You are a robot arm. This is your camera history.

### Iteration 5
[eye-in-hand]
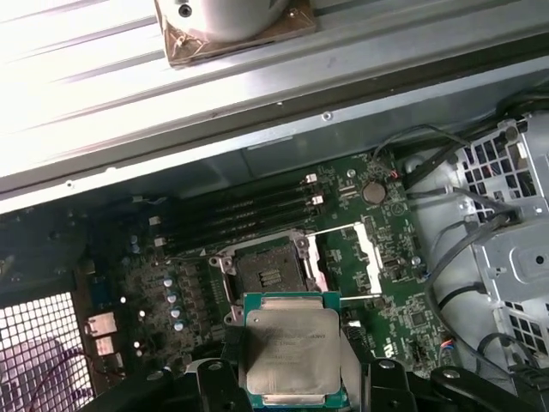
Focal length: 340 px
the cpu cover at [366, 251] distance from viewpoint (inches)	12.4

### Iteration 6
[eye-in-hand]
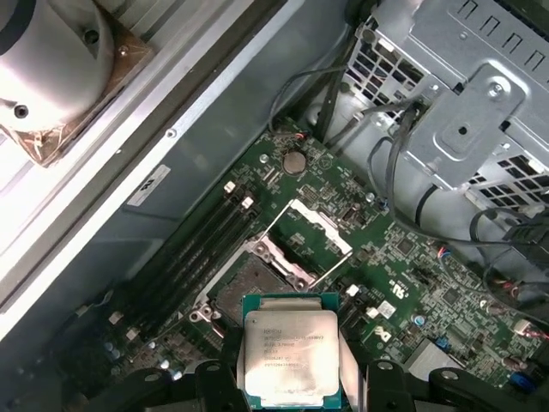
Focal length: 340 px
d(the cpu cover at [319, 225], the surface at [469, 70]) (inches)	6.3
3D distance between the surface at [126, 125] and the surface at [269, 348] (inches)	10.9
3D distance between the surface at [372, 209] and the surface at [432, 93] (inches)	4.2
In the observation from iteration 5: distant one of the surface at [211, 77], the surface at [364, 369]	surface at [211, 77]

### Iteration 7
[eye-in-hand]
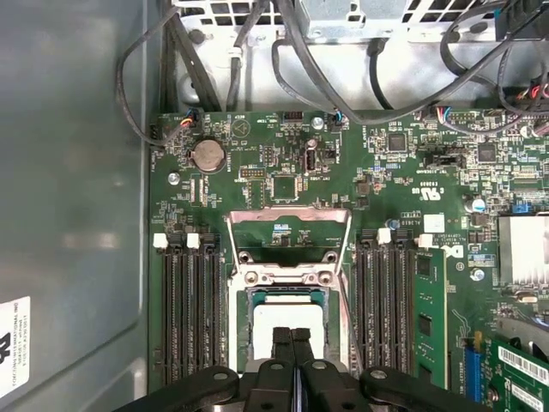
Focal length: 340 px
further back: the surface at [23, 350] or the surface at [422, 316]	surface at [422, 316]
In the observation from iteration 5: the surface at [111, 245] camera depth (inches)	12.7
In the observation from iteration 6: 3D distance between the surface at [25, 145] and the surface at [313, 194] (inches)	11.1
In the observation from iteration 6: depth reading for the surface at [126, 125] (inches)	13.3
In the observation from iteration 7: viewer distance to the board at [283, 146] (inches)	8.8
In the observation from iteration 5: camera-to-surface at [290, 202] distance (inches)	12.6
